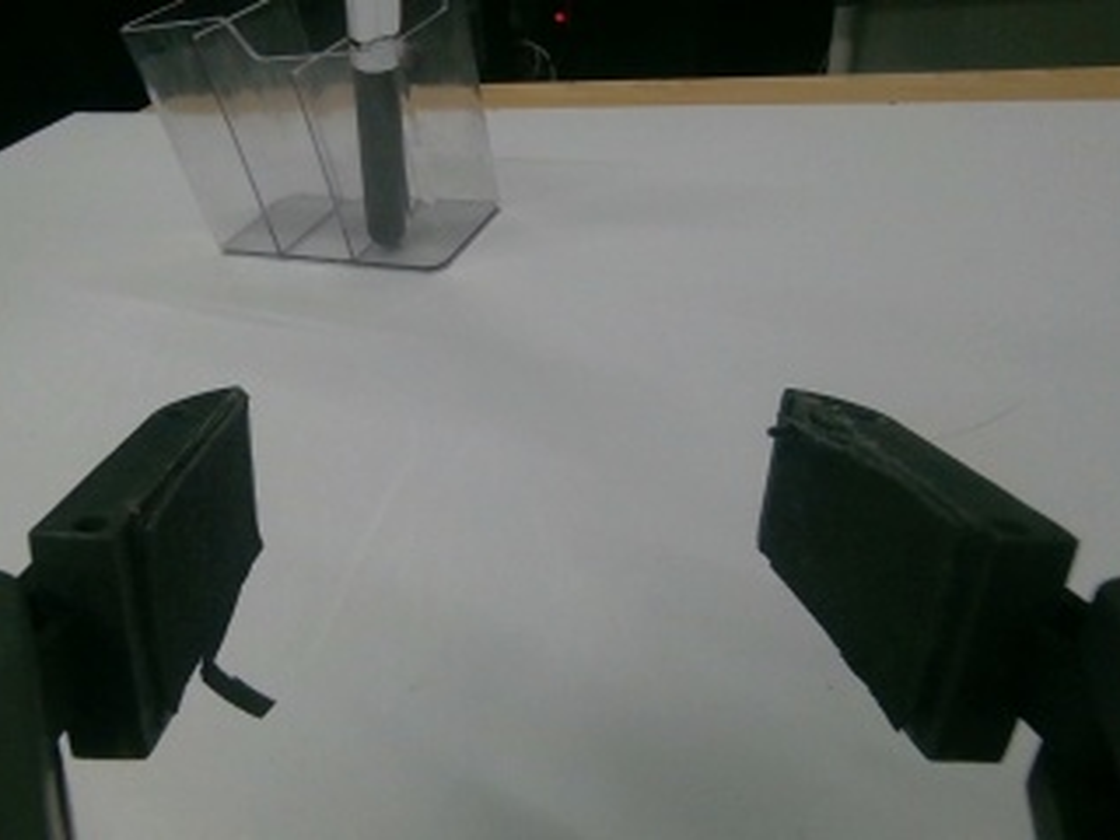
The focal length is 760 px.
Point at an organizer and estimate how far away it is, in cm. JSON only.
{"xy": [246, 64], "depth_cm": 27.7}
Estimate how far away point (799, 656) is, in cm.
15.6
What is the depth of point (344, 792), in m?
0.154
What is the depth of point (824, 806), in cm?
13.4
